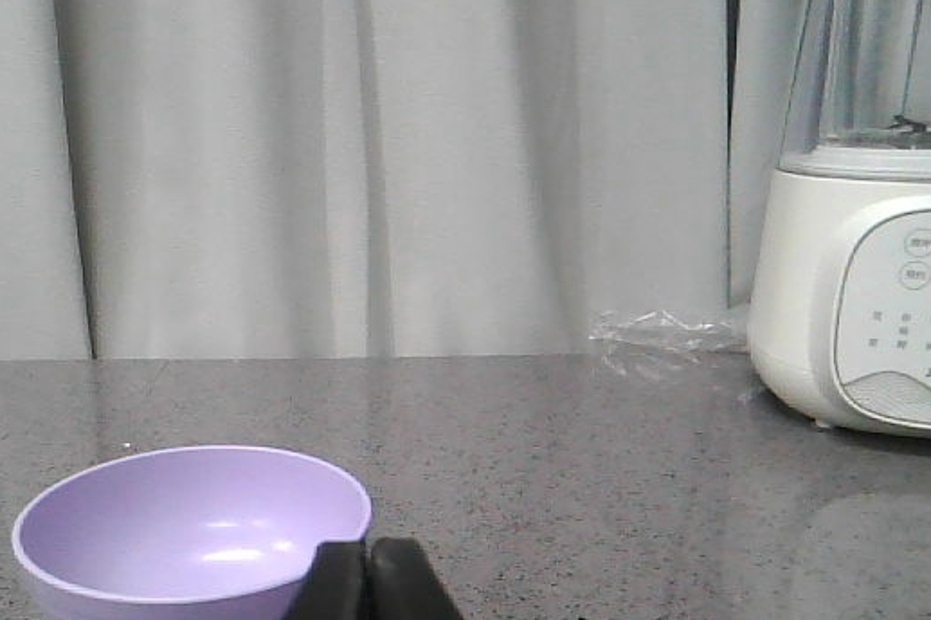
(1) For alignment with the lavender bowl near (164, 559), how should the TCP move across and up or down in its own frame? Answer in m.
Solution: 0.085 m to the left and 0.137 m down
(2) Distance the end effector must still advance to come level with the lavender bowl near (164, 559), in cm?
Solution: 23.1 cm
